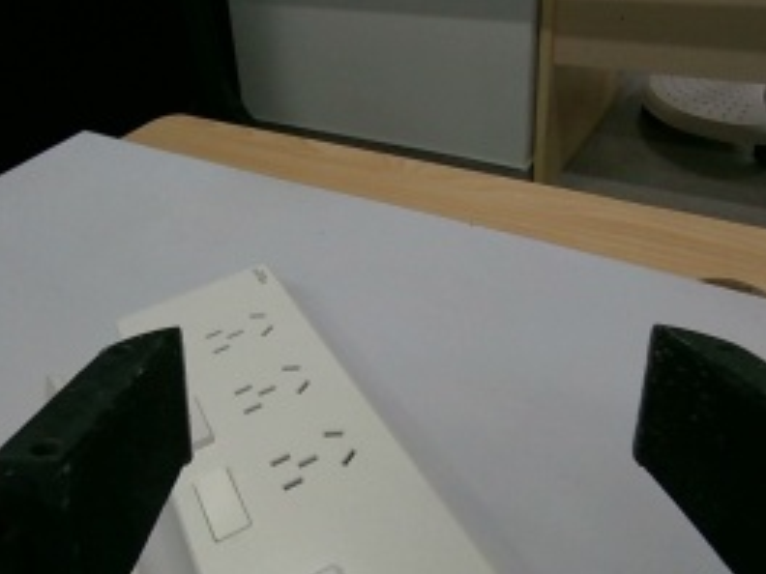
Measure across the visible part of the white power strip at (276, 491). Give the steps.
Real size ≈ 8.3 cm
Edge pixels: (184, 526), (399, 445)
Size in pixels = sqrt((399 - 184)^2 + (526 - 445)^2) = 230 px
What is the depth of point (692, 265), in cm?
37.1
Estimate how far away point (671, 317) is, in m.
0.311
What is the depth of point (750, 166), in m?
1.508
